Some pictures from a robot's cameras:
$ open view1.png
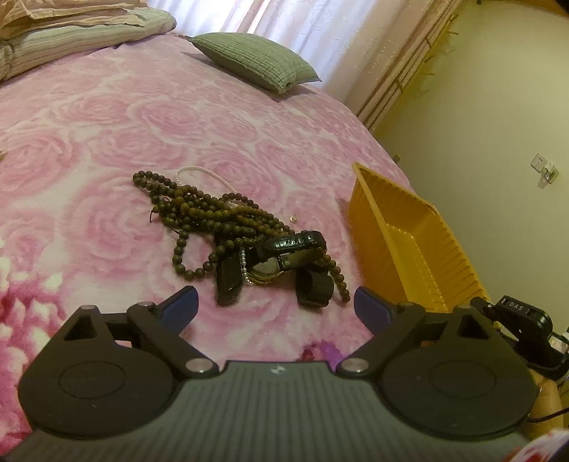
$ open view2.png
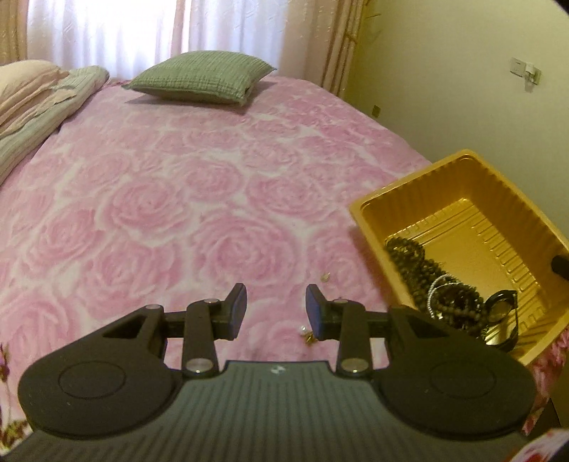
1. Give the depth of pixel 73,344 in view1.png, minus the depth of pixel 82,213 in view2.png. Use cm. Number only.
-24.0
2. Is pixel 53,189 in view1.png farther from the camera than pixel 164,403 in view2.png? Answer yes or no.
yes
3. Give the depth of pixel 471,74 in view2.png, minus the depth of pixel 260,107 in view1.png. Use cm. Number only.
37.0
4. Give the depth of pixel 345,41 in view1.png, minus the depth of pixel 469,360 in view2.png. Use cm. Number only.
144.8
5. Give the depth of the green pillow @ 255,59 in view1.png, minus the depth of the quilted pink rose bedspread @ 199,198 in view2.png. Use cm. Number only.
37.1
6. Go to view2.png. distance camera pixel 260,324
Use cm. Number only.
22.4
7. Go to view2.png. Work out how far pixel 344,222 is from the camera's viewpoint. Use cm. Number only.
35.5
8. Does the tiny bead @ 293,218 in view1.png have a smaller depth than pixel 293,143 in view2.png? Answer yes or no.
yes
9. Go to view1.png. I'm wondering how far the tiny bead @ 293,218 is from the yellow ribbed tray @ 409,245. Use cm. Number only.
23.0
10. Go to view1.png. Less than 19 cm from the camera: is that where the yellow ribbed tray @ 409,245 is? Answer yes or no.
no
